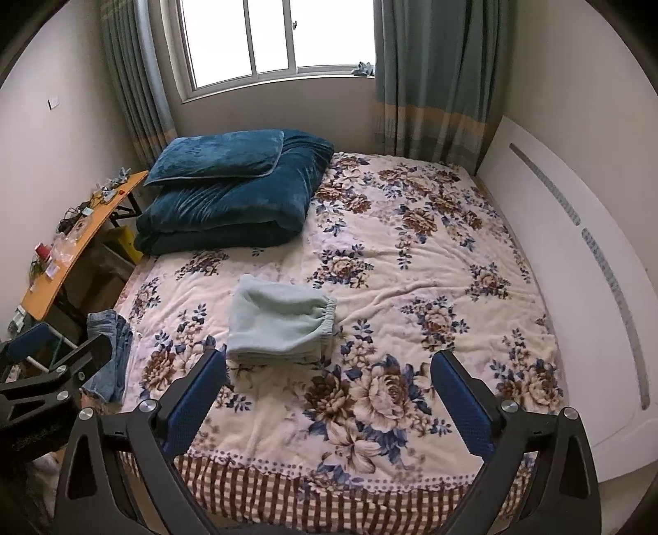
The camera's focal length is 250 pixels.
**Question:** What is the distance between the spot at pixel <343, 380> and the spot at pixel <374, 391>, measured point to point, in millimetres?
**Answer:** About 90 millimetres apart.

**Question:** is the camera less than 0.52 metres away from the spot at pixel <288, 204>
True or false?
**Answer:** False.

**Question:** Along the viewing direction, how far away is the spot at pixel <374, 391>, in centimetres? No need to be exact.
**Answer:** Depth: 65 centimetres.

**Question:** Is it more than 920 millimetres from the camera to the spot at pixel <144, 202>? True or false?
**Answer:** True.

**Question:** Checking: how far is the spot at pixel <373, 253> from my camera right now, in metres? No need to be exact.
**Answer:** I'd estimate 0.97 metres.

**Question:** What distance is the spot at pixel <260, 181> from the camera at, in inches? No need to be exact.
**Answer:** I'd say 39 inches.

